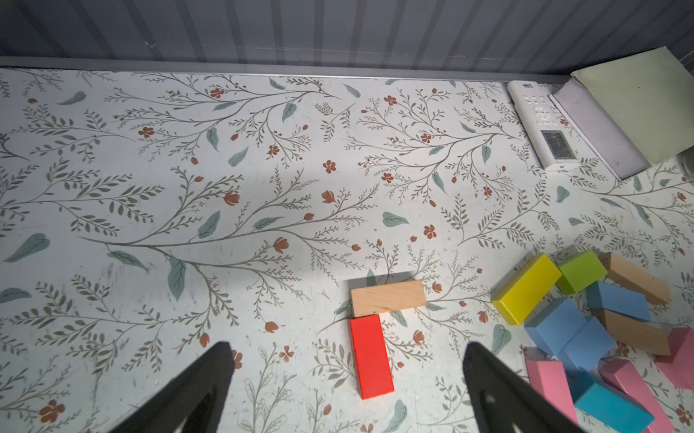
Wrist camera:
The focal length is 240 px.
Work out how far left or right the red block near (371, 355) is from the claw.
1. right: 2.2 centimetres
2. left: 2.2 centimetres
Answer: 1
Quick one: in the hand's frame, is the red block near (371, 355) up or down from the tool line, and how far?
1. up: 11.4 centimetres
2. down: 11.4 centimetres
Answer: 2
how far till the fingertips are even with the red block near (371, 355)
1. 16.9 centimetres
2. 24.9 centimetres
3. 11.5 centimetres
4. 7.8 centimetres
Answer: 4
